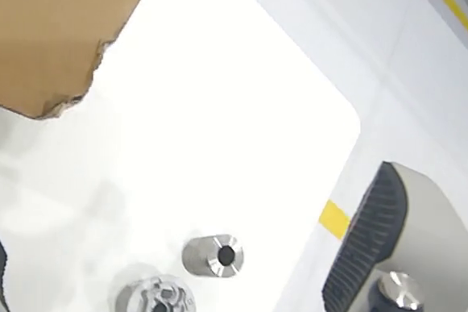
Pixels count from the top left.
Let's figure out how wide the short cylinder is. Answer: 3.7cm.
I need the length of the short cylinder. Answer: 5.8cm.
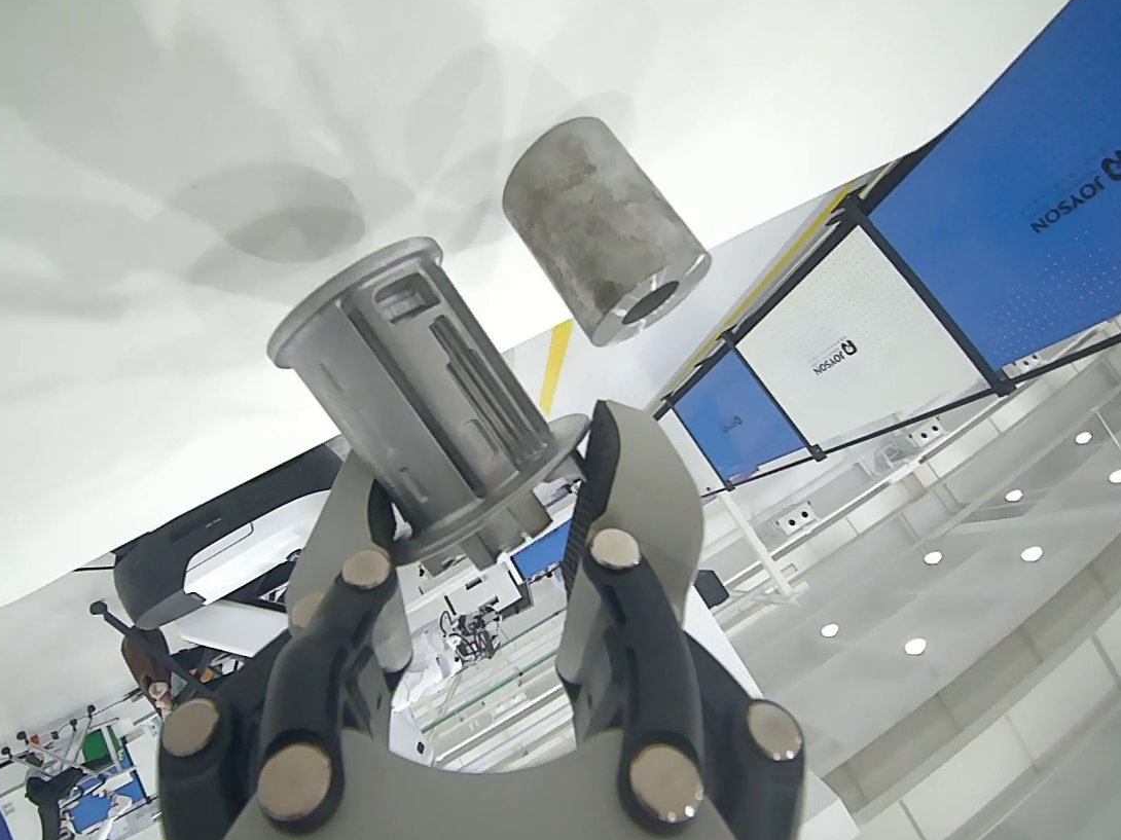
Let's figure out how wide the plain grey metal cylinder at 603,229 is. Answer: 3.9cm.
I need the length of the plain grey metal cylinder at 603,229. Answer: 6.1cm.
